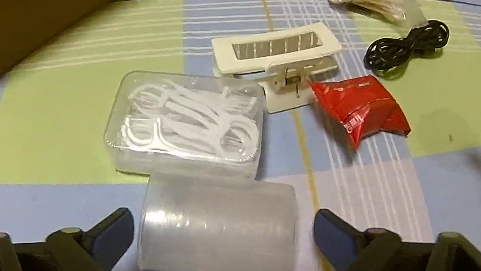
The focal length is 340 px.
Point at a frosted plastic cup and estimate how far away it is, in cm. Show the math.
Location: (201, 227)
Edge pixels: (140, 221), (295, 233)
Size in the image = √((295 − 140)² + (233 − 221)²) = 155 px
True size ≈ 6.9 cm
Depth = focal length × true size ÷ size in the image = 340 × 6.9 ÷ 155 = 15.1 cm
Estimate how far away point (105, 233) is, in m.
0.114
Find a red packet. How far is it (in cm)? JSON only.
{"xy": [360, 104], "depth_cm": 18.7}
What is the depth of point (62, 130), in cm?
21.0
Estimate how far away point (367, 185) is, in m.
0.195
